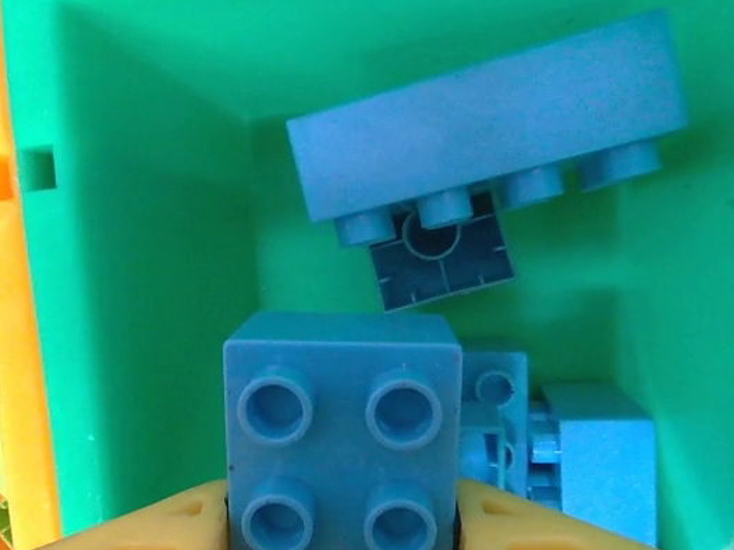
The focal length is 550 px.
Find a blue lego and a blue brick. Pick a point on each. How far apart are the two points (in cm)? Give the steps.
Blue lego: at (344, 401), depth: about 7.3 cm
Blue brick: at (428, 265), depth: about 12.6 cm
Offset in the image plane: about 2.9 cm
Depth offset = 12.6 - 7.3 = 5.3 cm
Total distance = sqrt(offset in the image plane^2 + depth offset^2) = sqrt(2.9^2 + 5.3^2) = 6.0 cm
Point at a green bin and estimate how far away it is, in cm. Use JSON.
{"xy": [159, 80], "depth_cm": 10.9}
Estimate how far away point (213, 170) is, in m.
0.131
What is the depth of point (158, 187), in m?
0.108
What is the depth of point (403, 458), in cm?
7.4
